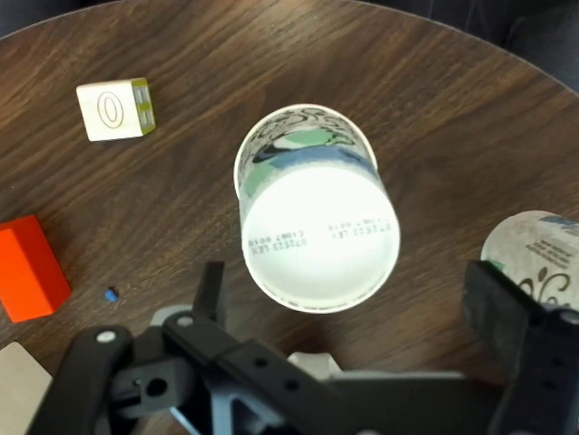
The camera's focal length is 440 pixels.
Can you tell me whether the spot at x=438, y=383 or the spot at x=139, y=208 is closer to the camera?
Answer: The spot at x=438, y=383 is closer to the camera.
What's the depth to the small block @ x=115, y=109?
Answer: I'd estimate 234 mm.
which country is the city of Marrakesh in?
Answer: Marrakesh is in Morocco.
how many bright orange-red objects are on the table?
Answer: There is one bright orange-red object on the table.
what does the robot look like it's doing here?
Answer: It looks like the gripper is being positioned to handle the paper cups on the table.
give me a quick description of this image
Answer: A dark gripper reaches over a round wood-grain table holding patterned paper cups, an orange-red block, a pale cube marked with a 0 and a tiny blue bit.
